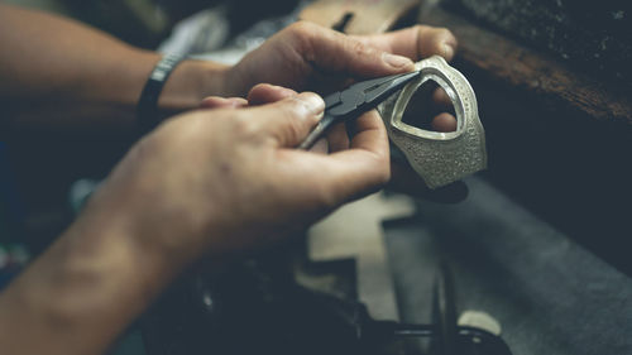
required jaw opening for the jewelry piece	4 centimeters.
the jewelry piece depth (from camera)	23 centimeters.
